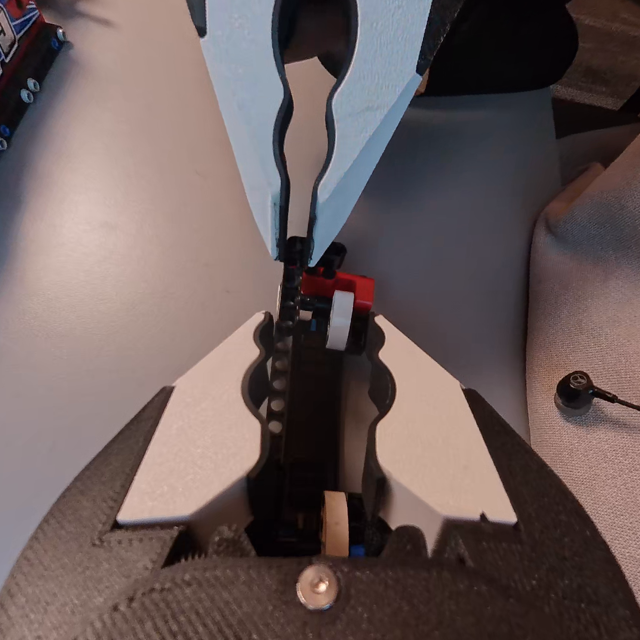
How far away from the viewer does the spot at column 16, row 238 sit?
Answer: 16.2 centimetres
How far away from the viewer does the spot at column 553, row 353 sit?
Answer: 15.6 centimetres
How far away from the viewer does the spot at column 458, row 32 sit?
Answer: 22.6 centimetres
